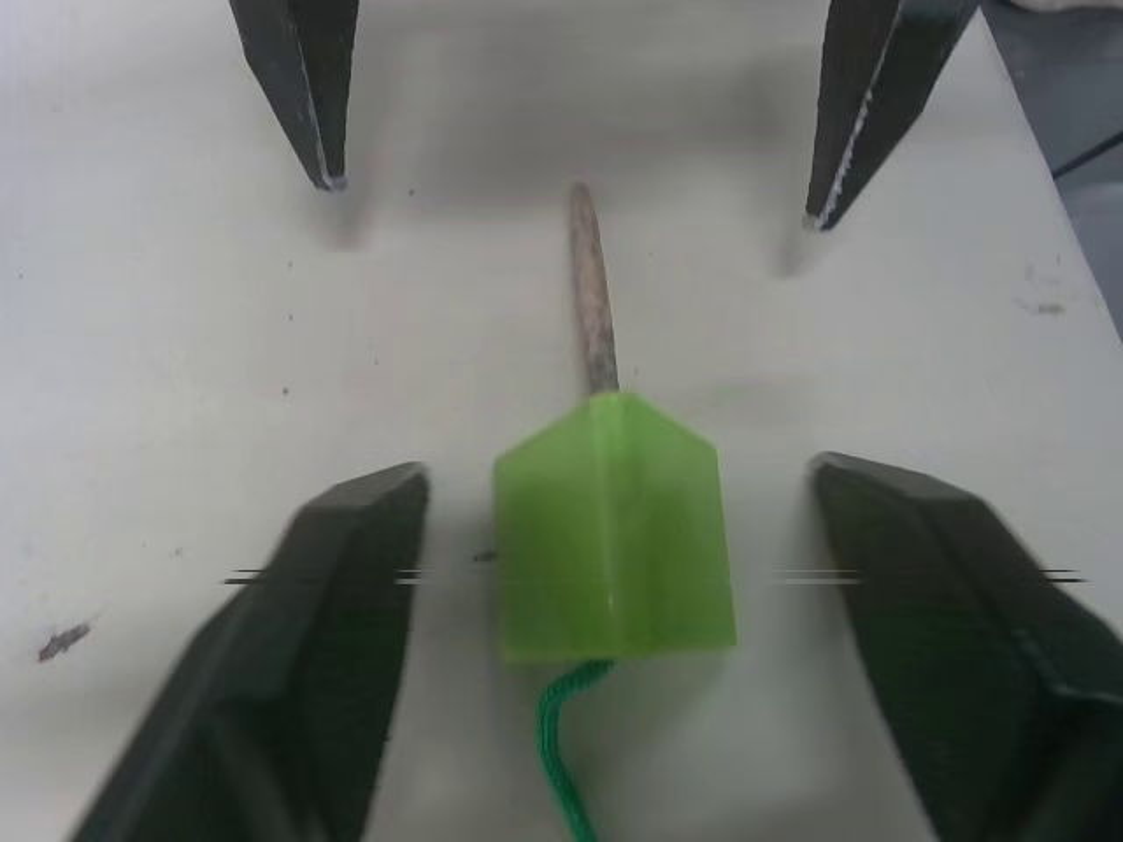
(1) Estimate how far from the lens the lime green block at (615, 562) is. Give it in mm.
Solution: Depth: 74 mm.
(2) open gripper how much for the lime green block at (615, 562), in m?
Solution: 0.031 m, roughly.
